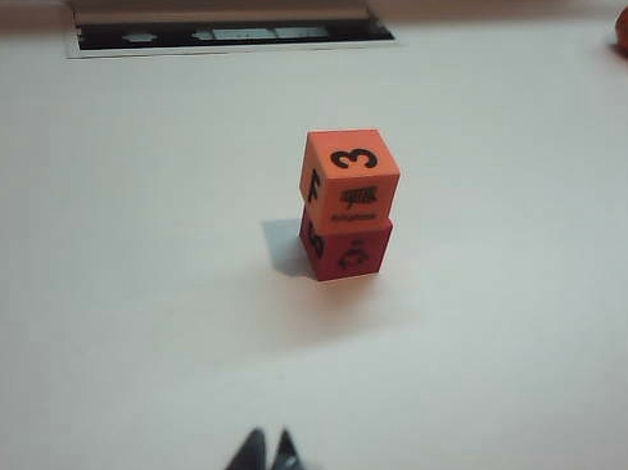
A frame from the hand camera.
pixel (554,249) distance from lens = 49.0 centimetres
nearest pick (pixel (203,216), pixel (560,168)) = pixel (203,216)
camera range gap pixel (482,7) over pixel (447,72) = 15.7 centimetres
pixel (308,190) depth value = 39.9 centimetres
viewer distance to pixel (261,398) = 35.6 centimetres
